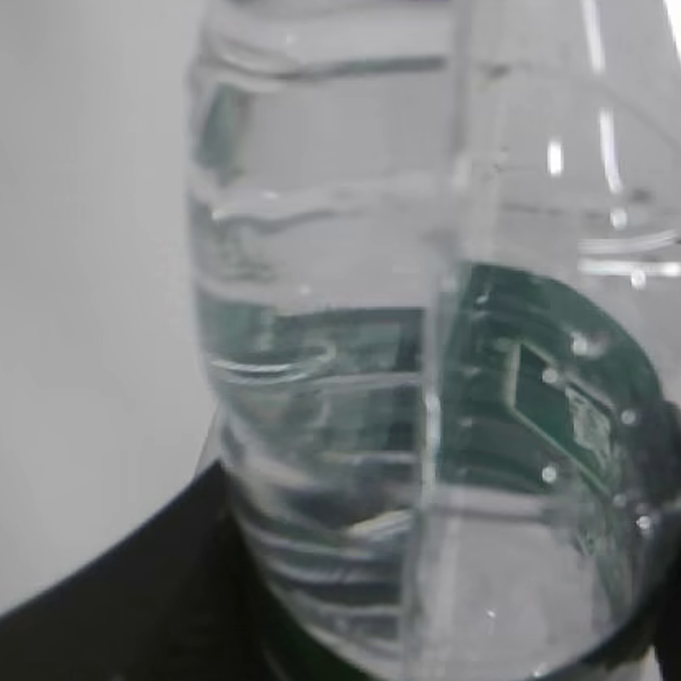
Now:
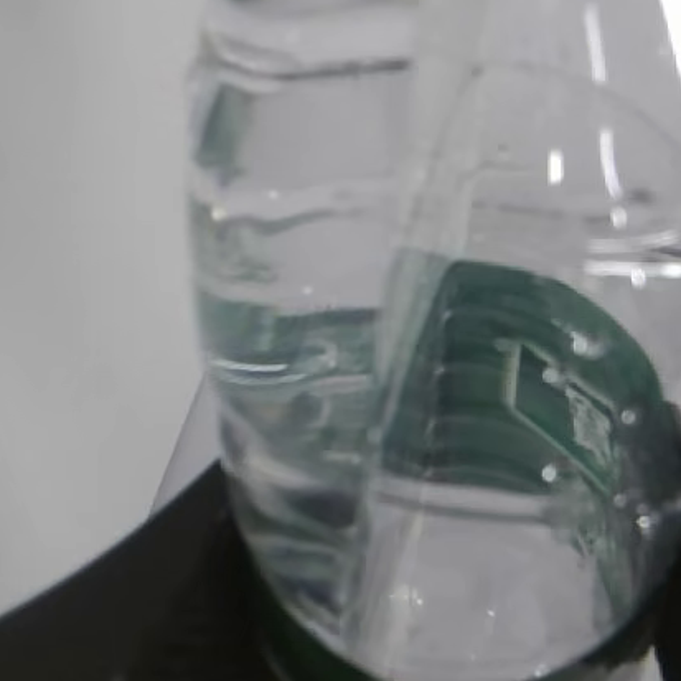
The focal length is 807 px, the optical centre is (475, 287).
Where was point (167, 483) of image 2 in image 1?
hidden
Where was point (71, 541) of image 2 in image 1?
hidden
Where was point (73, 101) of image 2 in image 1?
[84, 122]
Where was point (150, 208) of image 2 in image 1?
[166, 224]
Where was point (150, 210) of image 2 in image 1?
[166, 225]
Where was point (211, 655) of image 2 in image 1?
on the gripper
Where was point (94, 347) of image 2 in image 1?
[117, 363]
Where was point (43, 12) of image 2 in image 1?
[50, 36]
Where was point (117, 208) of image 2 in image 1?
[133, 225]
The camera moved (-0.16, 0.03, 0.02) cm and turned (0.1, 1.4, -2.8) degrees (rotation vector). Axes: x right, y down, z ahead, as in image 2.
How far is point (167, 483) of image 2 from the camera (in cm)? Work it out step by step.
Match in image 1: hidden, so can't triangulate
Depth ≈ 41.3 cm
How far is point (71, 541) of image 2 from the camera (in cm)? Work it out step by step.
Match in image 1: hidden, so can't triangulate
Depth ≈ 32.6 cm
